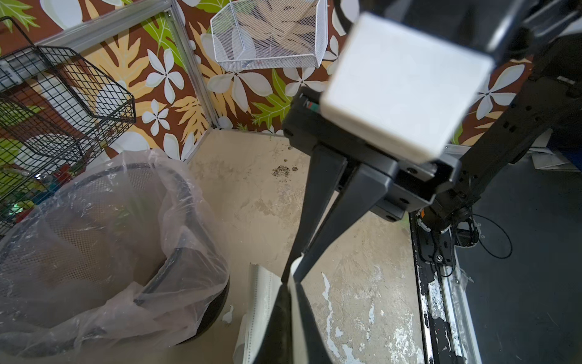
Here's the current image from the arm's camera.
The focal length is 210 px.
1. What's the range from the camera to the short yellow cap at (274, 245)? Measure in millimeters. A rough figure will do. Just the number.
No short yellow cap in this image.
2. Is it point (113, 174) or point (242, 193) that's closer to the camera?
point (113, 174)
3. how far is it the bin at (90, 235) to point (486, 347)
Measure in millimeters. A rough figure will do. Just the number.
714
